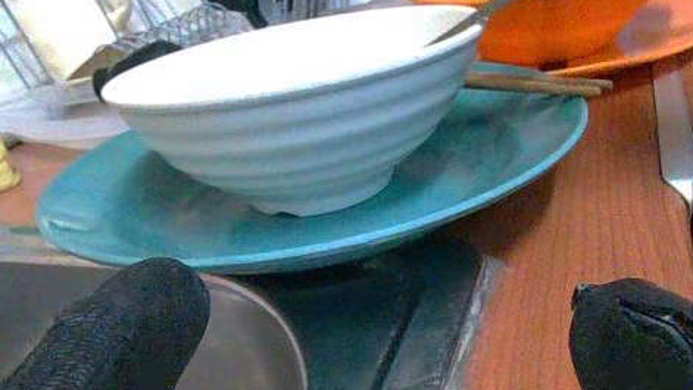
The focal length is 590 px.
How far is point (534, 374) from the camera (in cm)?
17.1
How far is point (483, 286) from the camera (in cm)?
20.7
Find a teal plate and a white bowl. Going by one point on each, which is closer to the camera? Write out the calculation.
Teal plate: pixel (118, 208), depth ≈ 26.3 cm
White bowl: pixel (295, 118), depth ≈ 19.1 cm
Comparison: 19.1 < 26.3
Answer: white bowl
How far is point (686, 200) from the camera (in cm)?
23.9
